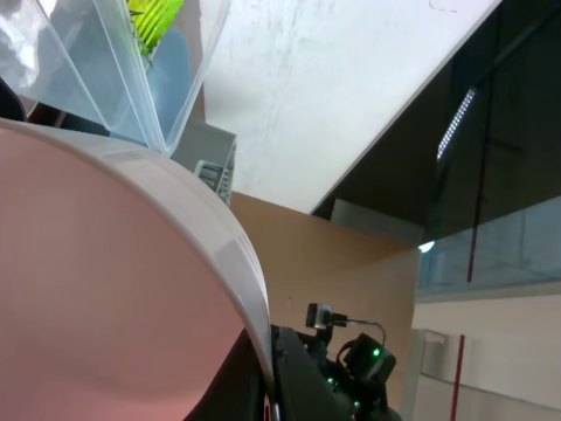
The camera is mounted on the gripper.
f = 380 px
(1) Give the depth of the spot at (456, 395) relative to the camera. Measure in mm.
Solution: 2512 mm
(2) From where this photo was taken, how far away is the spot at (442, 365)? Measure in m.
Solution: 2.594 m
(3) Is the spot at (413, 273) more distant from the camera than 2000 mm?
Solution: no
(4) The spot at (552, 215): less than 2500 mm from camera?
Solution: yes
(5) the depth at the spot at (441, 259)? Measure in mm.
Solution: 2403 mm
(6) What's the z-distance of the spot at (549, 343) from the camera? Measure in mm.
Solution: 1800 mm
